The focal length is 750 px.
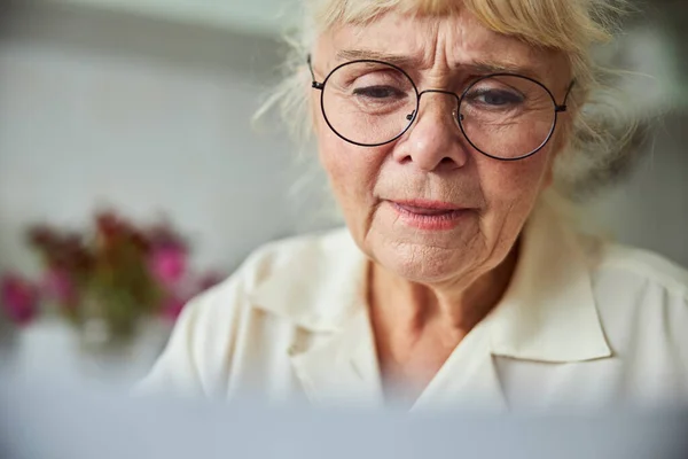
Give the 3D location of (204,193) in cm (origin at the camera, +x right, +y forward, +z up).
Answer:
(-23, 125, 6)

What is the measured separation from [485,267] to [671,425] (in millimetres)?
233

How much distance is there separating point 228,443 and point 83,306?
70 centimetres

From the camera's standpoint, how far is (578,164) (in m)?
0.71

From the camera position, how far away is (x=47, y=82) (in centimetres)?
122

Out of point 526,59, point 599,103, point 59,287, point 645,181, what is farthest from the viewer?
point 59,287

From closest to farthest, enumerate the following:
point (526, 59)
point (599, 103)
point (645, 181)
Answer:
point (526, 59)
point (599, 103)
point (645, 181)

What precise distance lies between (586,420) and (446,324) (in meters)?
0.29

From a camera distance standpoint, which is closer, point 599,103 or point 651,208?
point 599,103

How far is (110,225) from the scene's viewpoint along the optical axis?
1.12 metres

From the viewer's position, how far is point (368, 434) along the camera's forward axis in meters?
0.37

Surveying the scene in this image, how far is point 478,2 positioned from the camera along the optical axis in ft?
1.74

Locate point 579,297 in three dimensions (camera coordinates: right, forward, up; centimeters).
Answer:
(21, 66, -6)

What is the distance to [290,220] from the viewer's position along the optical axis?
1.11 meters

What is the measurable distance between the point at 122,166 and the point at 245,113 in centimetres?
25

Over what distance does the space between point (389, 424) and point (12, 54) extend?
110 centimetres

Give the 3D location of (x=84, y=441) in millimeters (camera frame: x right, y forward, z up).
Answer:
(-133, 382, -108)

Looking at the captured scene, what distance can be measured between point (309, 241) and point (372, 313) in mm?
131

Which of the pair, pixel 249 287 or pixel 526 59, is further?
pixel 249 287

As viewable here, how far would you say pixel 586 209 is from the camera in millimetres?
814

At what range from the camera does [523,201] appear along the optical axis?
0.60 meters

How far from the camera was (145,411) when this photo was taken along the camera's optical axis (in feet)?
1.22
